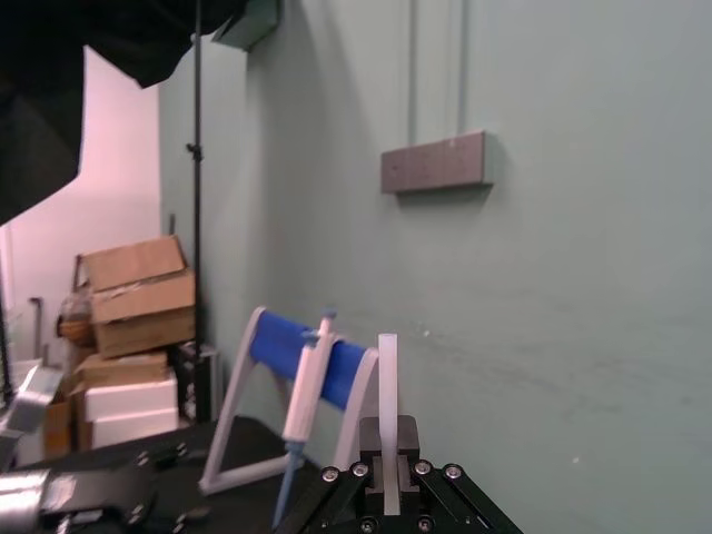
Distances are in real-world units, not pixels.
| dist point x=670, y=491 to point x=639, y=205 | 38cm |
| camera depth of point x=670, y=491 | 57cm |
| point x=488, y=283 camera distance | 78cm |
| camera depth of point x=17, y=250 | 219cm |
